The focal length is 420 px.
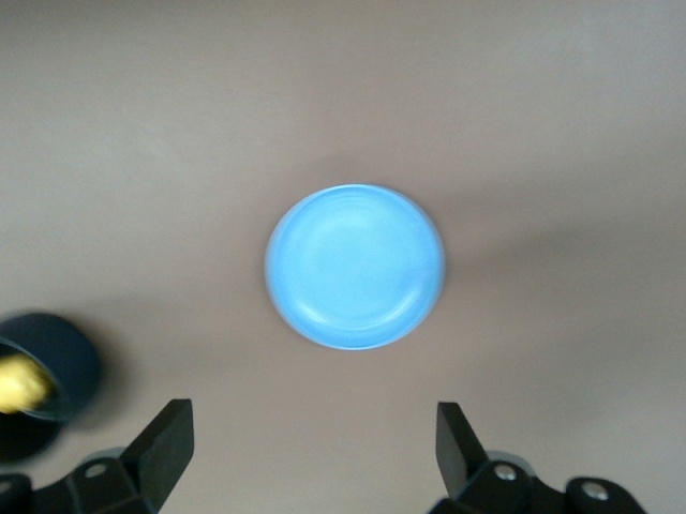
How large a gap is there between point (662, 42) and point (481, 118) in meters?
0.206

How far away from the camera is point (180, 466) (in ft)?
0.452

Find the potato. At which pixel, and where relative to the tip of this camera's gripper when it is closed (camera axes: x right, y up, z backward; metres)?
(20, 383), offset (-0.391, -0.096, -0.345)

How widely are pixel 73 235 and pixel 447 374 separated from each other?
0.501m

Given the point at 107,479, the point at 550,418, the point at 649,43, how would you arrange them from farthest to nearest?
1. the point at 550,418
2. the point at 649,43
3. the point at 107,479

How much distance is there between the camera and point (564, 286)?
51.3 centimetres

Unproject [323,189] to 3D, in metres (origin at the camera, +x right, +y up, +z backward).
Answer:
(-0.026, 0.081, -0.484)

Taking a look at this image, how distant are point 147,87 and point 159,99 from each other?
0.057ft

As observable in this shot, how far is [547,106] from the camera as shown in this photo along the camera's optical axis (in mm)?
462

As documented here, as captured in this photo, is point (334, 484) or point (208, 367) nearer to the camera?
point (208, 367)

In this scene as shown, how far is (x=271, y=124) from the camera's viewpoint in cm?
46.8

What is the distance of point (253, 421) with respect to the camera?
0.563m

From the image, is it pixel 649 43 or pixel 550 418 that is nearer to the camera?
pixel 649 43

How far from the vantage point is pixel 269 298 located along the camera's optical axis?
51.8 cm

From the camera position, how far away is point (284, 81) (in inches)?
18.01

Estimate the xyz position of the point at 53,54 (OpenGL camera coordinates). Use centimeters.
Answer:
(-32.2, 22.6, -45.3)

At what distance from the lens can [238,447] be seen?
22.55 inches

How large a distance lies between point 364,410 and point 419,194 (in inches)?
11.63
